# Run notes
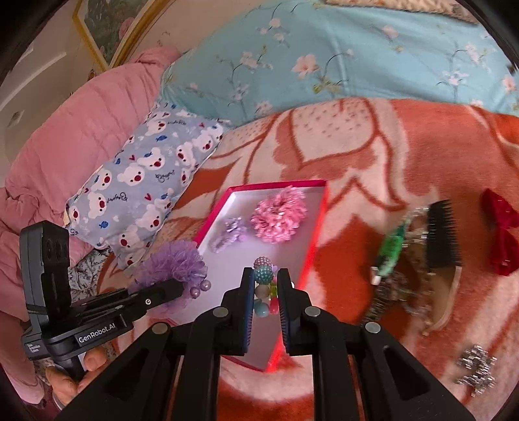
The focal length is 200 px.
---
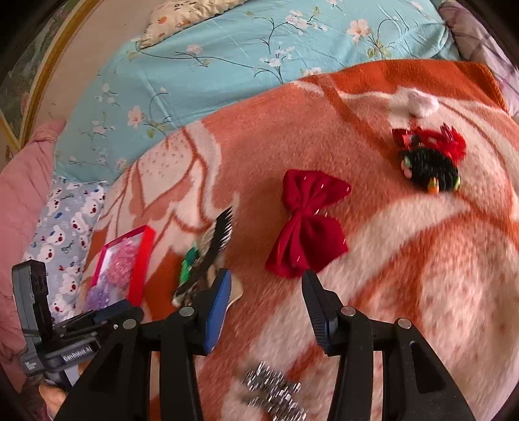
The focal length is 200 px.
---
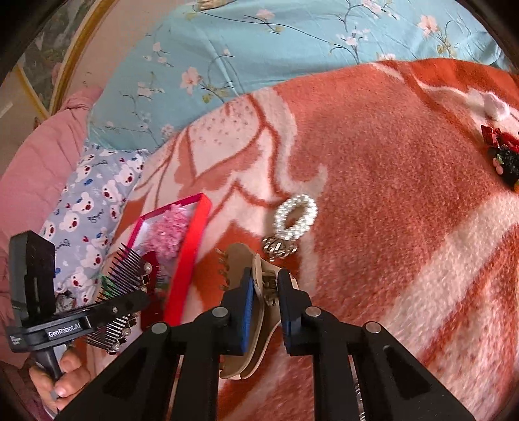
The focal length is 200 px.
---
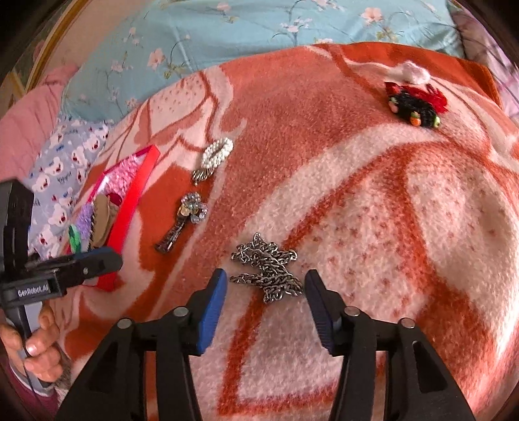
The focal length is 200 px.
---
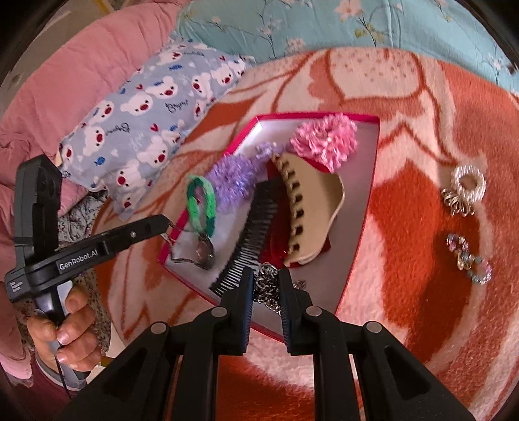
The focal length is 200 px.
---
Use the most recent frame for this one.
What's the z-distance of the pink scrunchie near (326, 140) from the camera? around 208 mm
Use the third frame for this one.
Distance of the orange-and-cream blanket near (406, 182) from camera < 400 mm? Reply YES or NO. YES
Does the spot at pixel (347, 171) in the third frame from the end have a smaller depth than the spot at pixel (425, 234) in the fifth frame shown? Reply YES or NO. NO
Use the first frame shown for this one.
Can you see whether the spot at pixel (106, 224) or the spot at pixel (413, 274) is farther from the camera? the spot at pixel (106, 224)
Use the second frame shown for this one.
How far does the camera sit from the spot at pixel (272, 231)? around 232 mm
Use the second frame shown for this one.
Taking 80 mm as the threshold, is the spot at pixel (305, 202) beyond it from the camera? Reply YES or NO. YES
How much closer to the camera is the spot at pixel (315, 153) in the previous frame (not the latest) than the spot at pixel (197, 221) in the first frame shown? 241 mm
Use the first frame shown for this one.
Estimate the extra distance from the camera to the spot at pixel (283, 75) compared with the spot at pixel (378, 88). around 77 mm
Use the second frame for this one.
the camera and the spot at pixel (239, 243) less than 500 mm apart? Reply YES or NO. YES
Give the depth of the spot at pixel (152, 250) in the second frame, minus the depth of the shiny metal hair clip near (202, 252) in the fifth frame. 102 mm
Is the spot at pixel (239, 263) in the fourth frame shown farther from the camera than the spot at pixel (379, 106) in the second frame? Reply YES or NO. NO
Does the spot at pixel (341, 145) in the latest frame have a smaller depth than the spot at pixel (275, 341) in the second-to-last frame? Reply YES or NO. NO
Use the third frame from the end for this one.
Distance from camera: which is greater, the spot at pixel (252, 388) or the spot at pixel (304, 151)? the spot at pixel (304, 151)
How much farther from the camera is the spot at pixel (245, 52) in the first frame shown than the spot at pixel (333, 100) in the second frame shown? 72 mm
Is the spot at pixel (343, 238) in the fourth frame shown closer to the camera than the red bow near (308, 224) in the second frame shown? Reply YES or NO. YES
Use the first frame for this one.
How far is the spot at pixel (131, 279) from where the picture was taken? around 410 mm
